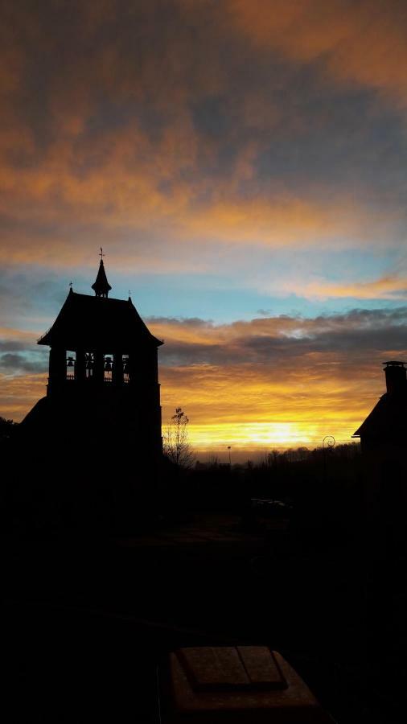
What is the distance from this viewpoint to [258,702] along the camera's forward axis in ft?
14.9

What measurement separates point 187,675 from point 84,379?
100 ft

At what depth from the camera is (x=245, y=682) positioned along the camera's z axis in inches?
192

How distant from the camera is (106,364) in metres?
35.1

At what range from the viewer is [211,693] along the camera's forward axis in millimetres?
4723

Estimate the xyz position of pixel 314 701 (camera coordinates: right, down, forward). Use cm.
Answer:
(108, 331, 461)

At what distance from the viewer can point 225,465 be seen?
168 feet

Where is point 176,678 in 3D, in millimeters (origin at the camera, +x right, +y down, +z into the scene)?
(-288, 3377, 5039)

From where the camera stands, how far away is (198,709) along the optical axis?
4.46 m

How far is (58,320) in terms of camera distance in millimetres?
36281

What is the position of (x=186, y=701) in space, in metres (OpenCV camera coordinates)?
(-0.17, 3.31, 4.59)

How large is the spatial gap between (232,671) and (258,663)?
35cm

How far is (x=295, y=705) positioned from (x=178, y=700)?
1.13 m

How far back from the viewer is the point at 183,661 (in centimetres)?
537

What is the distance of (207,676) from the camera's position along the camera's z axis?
4984 mm

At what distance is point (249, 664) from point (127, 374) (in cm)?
3126
